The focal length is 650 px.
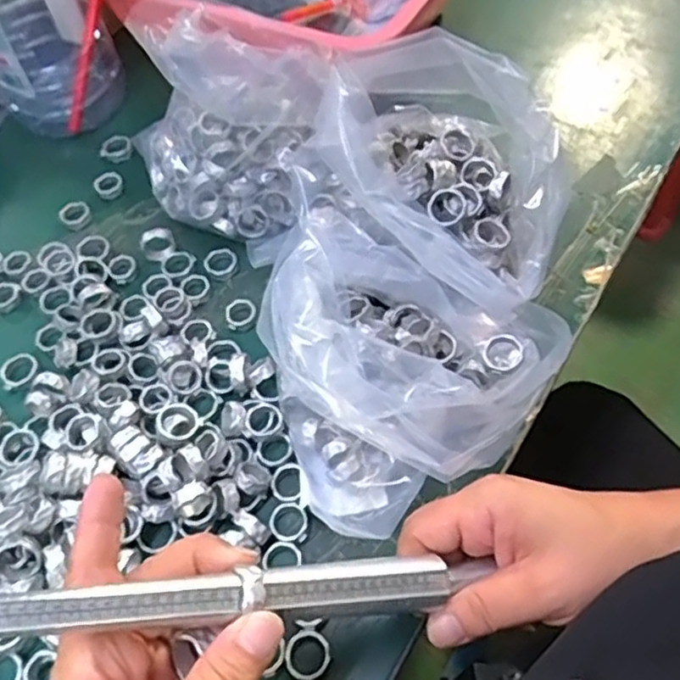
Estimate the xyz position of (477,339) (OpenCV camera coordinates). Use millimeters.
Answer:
(77, 0, 364)

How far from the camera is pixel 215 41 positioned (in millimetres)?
364

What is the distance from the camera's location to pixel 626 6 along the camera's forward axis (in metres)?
0.555

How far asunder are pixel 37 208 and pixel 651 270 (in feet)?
3.800

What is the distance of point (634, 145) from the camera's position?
0.476m

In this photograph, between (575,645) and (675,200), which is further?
(675,200)

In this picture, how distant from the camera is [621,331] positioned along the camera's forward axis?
3.903 ft

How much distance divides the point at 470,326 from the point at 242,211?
181 mm

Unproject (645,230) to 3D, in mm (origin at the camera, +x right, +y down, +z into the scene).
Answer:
(611, -220, 1306)

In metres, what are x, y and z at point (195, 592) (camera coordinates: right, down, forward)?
(-0.051, 0.088, 0.228)

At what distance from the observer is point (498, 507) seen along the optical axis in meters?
0.281

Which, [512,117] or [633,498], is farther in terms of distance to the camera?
[512,117]

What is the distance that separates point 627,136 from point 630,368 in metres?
0.765

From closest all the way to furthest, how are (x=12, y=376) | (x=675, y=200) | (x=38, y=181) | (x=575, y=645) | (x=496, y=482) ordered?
(x=575, y=645) < (x=496, y=482) < (x=12, y=376) < (x=38, y=181) < (x=675, y=200)

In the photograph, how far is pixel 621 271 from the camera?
127.6 centimetres

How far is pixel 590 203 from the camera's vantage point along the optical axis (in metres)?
0.447

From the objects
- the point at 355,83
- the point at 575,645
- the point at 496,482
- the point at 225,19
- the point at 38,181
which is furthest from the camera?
the point at 38,181

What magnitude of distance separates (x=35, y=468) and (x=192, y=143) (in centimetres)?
22.9

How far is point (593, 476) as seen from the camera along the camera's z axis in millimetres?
602

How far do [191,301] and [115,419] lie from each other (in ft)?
0.317

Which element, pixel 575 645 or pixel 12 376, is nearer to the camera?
pixel 575 645

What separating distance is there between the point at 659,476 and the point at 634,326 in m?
0.698

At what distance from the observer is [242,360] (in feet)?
1.252
